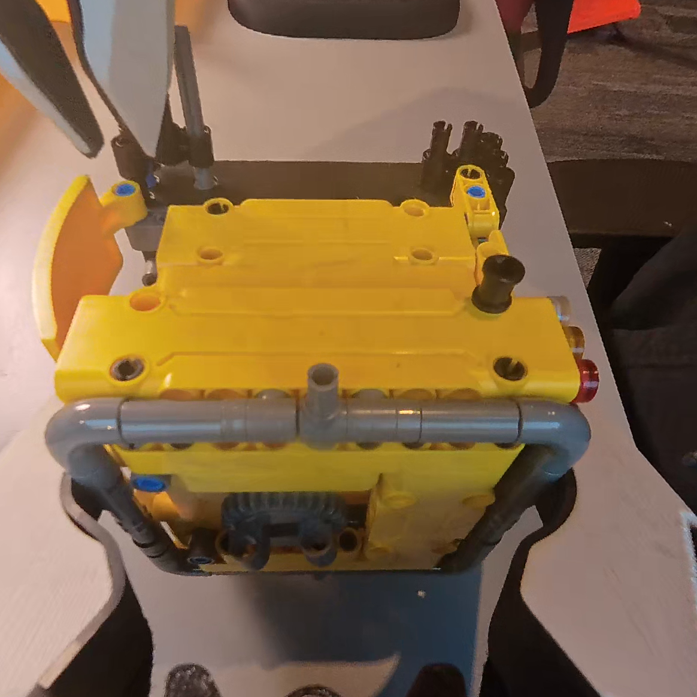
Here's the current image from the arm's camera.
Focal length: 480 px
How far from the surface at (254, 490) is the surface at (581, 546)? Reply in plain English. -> My estimate is 0.060 meters.
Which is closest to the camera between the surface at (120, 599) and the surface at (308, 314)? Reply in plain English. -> I'd say the surface at (120, 599).
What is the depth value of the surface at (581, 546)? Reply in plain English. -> I'd estimate 0.076 meters.
